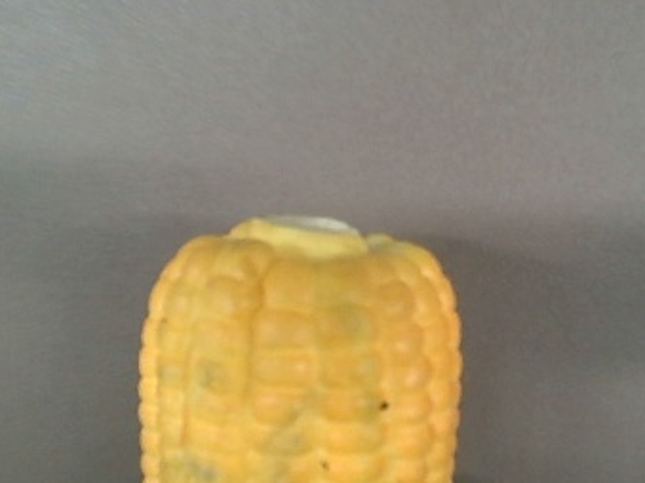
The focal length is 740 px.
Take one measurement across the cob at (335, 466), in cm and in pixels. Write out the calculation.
True size: about 4.8 cm
Endpoints: (143, 466), (451, 466)
Apparent size = 451 - 143 = 308 px
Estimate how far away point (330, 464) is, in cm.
10.5
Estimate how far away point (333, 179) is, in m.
0.155
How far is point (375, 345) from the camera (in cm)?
10.6
